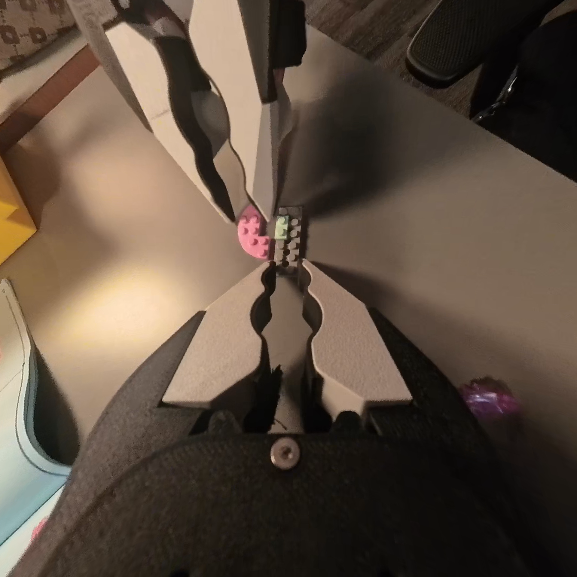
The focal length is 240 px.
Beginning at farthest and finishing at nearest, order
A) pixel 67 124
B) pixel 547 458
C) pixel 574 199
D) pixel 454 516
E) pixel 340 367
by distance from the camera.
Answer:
1. pixel 67 124
2. pixel 574 199
3. pixel 547 458
4. pixel 340 367
5. pixel 454 516

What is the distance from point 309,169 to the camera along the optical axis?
17.0cm

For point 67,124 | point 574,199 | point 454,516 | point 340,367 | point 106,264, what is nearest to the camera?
point 454,516

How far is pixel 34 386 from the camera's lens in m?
0.174

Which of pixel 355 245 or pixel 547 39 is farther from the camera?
pixel 547 39

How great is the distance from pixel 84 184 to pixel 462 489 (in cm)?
31.9

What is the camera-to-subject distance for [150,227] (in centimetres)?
19.5

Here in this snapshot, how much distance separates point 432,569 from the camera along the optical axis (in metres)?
0.037

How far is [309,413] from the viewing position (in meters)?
0.133

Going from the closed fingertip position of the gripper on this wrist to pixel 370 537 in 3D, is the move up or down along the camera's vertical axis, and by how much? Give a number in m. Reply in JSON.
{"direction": "down", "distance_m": 0.056}

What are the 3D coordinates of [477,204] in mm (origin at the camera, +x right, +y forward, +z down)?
(106, 136, -47)

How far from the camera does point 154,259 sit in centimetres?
18.6

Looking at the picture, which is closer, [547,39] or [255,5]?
[255,5]

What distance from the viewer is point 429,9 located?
0.966m

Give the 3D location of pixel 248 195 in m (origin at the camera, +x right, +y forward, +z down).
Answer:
(-0.023, 0.140, -0.054)

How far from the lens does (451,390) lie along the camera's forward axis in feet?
0.219

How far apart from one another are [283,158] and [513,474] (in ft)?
0.709

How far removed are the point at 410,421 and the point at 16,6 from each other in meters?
0.483

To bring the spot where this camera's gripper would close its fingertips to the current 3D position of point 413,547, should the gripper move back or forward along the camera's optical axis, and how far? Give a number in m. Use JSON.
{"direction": "back", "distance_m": 0.113}

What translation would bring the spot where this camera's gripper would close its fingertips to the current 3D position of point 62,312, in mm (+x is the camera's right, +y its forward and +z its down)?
(-184, 45, 34)

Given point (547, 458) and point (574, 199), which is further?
point (574, 199)

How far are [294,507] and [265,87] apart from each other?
0.457 feet

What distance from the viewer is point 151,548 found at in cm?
3.9

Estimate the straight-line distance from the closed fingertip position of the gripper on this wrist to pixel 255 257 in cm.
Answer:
2.6

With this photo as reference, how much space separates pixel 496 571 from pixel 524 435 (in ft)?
0.344

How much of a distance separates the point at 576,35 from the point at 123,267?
1.371 feet

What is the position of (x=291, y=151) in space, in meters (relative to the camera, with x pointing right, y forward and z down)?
(0.002, 0.177, -0.101)
